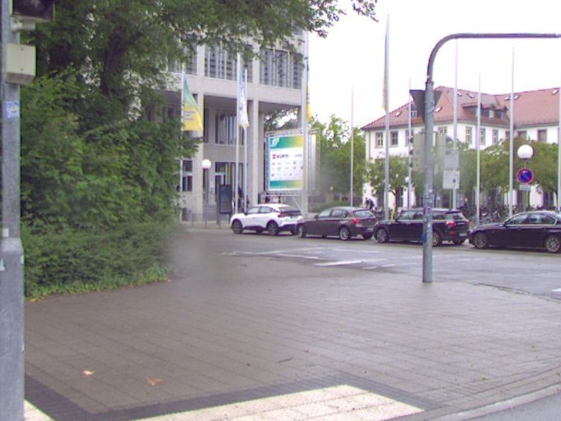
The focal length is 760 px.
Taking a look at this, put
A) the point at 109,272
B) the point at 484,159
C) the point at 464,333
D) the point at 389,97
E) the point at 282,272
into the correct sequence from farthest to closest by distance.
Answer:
the point at 484,159 > the point at 389,97 > the point at 282,272 > the point at 109,272 > the point at 464,333

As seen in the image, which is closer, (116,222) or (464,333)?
(464,333)

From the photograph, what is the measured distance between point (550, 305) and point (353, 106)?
155 ft

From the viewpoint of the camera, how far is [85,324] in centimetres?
885

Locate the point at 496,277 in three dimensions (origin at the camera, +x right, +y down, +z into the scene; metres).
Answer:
(4.83, 1.46, 17.84)

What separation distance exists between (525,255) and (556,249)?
3.23m

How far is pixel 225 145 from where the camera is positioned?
63.6 metres

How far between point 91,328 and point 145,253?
520cm

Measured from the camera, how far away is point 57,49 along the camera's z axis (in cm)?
1958

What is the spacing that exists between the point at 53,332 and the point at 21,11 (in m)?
4.62

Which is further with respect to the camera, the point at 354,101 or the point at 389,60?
the point at 354,101

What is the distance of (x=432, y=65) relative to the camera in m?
16.7

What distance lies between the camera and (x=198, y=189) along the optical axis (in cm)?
5497

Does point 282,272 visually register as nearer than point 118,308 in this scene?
No

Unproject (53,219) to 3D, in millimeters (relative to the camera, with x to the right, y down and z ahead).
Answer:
(-3714, 151, 12165)

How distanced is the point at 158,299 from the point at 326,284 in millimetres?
4369

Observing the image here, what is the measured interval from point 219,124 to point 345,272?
176 ft

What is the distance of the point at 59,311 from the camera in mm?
9563

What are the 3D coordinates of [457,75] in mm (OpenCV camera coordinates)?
(8805, -6524, 39615)

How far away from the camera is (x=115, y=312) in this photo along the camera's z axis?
9.75m

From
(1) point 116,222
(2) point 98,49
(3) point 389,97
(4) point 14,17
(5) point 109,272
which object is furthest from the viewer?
(3) point 389,97

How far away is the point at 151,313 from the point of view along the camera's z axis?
9800 mm

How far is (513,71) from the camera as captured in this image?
43.3 metres
